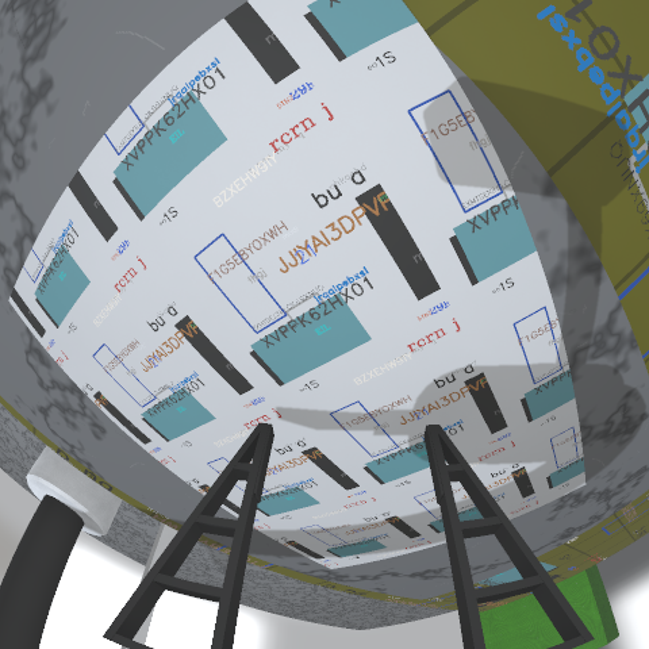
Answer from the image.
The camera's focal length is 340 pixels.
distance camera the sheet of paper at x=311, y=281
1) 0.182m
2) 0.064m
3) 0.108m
3)
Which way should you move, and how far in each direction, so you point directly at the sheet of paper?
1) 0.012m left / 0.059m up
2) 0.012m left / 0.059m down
1)
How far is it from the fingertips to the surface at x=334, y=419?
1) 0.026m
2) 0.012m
2)
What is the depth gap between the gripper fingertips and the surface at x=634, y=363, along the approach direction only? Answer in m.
0.008m
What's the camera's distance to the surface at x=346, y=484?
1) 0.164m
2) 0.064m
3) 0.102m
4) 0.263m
1)
